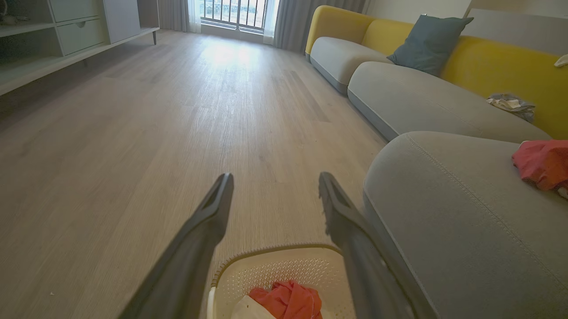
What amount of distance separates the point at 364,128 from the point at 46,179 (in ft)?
4.95

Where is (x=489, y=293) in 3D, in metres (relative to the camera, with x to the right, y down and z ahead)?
(0.342, 0.233, 0.337)

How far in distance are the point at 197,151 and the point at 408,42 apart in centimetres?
176.8

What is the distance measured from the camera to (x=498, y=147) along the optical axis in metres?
0.55

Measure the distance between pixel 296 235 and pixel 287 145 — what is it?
1.621ft

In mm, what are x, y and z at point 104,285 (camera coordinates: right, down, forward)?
(-393, 292, 462)

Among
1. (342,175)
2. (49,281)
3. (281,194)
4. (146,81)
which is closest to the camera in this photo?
(49,281)

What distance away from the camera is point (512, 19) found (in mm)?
1315

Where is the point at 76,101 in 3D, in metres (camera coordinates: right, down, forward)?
(-1.018, -0.256, 1.037)

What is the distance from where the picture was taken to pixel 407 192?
0.54m

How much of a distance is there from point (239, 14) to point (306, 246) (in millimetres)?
3423

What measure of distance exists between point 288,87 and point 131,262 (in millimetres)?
1570

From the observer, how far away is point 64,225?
0.55m

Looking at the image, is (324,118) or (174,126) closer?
(174,126)

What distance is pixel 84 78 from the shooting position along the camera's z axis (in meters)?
1.25

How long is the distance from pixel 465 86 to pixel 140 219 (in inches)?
72.41

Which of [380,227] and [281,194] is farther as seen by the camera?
[281,194]

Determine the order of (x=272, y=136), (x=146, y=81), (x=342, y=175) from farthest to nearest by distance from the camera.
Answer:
(x=146, y=81)
(x=272, y=136)
(x=342, y=175)

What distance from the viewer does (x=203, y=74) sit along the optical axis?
1660 mm

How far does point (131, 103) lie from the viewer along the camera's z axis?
44.13 inches

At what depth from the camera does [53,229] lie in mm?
536

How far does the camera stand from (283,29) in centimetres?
309.4

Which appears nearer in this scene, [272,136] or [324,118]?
[272,136]
